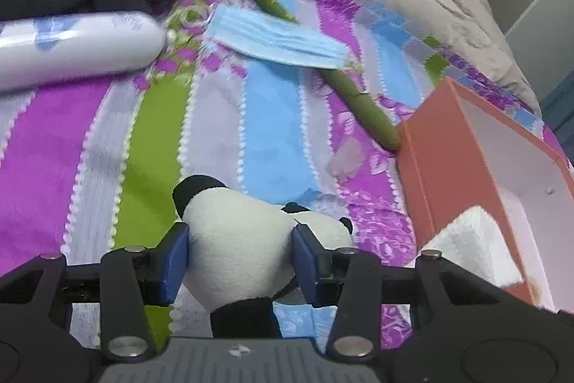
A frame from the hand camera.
If this photo were converted to a disparity image with closer points shown lighter, which would be darker, the blue face mask or the white bottle at column 33, row 52?
The blue face mask.
To move the white bottle at column 33, row 52 closer to the middle of the picture, which way would it have to go, left or right?
Right.
To make the blue face mask as far from the camera as the white bottle at column 33, row 52, which way would the blue face mask need to move, away from the camera or toward the camera?
Toward the camera.
